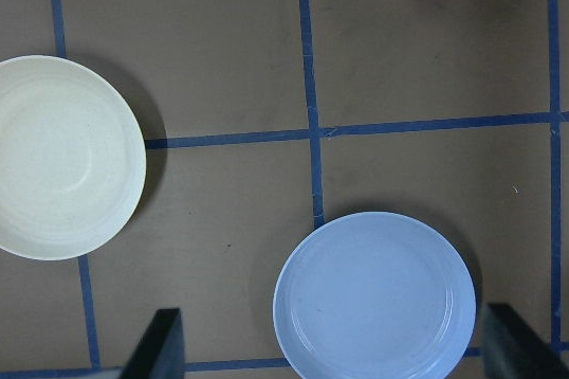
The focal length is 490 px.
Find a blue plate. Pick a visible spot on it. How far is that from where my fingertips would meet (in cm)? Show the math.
Where the fingertips would meet: pixel (330, 320), depth ~ 16.0 cm
Blue plate: pixel (373, 308), depth ~ 51.0 cm
Ahead = object depth - fingertip depth = 51.0 - 16.0 = 35.0 cm
Right of the fingertips ~ 6.9 cm
Down from the fingertips ~ 12.0 cm
Distance = sqrt(ahead**2 + right**2 + down**2) = sqrt(35.0**2 + 6.9**2 + 12.0**2) = 37.6 cm
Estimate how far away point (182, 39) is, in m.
0.486
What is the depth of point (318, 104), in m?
0.491
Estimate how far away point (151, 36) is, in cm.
48.7
